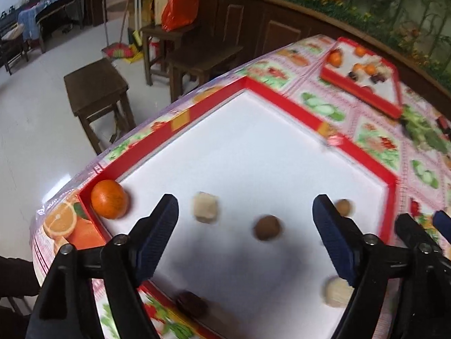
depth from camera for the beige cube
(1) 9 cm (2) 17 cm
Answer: 2
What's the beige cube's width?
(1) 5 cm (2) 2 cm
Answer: 2
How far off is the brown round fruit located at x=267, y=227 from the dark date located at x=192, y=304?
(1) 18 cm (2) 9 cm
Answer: 2
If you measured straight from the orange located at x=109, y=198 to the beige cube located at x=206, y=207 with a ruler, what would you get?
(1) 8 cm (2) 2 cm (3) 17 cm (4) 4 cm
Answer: 1
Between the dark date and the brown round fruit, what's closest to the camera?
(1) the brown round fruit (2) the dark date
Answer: 2
